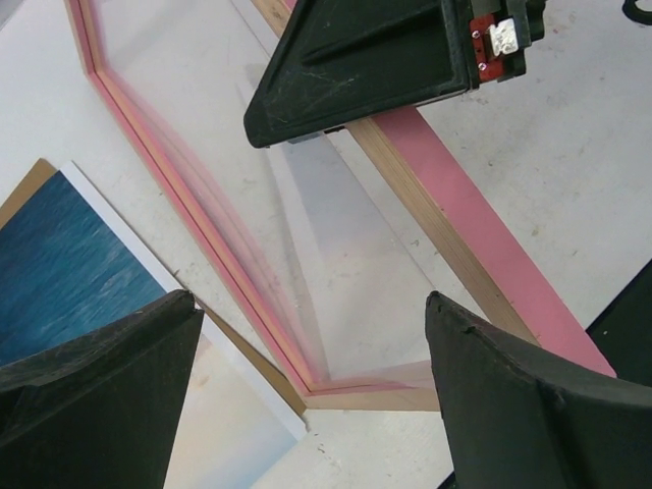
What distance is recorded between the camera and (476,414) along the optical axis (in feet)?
0.316

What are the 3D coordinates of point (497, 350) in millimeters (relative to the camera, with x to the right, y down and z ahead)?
(35, 22, 91)

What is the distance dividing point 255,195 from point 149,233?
0.125m

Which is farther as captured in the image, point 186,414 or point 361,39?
point 186,414

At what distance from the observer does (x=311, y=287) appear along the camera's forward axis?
1.499 ft

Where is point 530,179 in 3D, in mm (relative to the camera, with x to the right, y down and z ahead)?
(203, -64, 438)

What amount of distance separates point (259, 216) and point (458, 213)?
1.100 feet

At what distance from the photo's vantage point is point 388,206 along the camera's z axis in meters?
0.452

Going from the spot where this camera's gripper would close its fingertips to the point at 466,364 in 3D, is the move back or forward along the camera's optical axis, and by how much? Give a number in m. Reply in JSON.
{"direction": "back", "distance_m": 0.046}

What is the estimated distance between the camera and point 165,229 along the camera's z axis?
0.477 m

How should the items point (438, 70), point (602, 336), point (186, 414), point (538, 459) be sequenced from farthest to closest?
point (186, 414) → point (602, 336) → point (438, 70) → point (538, 459)

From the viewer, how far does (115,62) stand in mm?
491

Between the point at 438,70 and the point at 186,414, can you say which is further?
the point at 186,414

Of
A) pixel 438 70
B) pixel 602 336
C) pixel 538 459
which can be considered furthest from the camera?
pixel 602 336

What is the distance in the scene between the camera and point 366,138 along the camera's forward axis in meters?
0.161

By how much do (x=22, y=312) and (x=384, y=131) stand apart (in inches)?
19.77

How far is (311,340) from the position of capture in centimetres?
45.4

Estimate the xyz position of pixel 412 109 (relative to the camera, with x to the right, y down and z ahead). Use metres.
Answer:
(0.031, -0.049, 0.161)

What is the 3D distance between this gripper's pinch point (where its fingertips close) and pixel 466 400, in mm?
63

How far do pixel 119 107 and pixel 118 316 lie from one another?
0.231 meters

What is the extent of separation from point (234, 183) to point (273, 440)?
0.271 m

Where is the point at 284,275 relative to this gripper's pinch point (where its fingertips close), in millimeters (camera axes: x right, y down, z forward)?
(-37, 14, 311)

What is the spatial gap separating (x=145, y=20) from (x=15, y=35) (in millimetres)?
161

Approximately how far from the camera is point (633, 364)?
0.416 metres

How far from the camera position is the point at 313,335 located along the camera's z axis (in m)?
0.454

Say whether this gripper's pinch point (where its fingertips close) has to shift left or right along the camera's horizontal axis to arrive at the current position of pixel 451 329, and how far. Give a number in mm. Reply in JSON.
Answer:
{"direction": "right", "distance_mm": 39}

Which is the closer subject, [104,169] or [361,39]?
[361,39]
